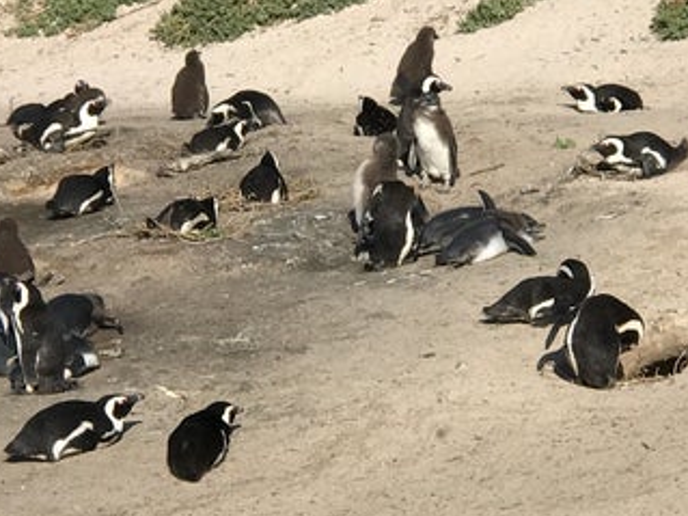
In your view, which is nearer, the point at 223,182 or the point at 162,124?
the point at 223,182

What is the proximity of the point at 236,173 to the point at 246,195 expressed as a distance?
1007 millimetres

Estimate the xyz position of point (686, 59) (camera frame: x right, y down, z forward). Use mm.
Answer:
(3099, -1794, 18446)

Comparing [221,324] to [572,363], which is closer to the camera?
[572,363]

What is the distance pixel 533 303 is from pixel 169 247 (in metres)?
3.27

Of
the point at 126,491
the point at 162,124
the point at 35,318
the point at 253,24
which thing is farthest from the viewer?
the point at 253,24

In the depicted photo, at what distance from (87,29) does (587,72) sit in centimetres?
657

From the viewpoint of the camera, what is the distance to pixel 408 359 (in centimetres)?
992

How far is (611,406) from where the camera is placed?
29.5 ft

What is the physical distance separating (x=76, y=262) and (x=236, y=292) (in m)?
1.54

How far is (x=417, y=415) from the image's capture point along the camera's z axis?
9.12 m

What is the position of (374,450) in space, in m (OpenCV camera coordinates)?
(0.13, 0.83, 8.85)

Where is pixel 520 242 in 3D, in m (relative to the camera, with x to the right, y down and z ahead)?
(1.01, -0.09, 11.74)

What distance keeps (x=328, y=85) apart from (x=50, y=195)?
488 centimetres

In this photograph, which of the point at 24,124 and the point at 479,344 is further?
the point at 24,124

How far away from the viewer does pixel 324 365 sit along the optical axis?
10.0m

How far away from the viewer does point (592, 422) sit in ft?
29.0

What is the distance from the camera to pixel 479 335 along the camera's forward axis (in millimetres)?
10239

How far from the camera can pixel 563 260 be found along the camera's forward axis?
37.4 ft

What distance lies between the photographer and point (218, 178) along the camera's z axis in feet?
48.3

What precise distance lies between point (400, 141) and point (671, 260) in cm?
372

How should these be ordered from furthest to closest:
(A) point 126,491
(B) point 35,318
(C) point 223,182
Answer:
(C) point 223,182
(B) point 35,318
(A) point 126,491

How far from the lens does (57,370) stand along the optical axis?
1029cm
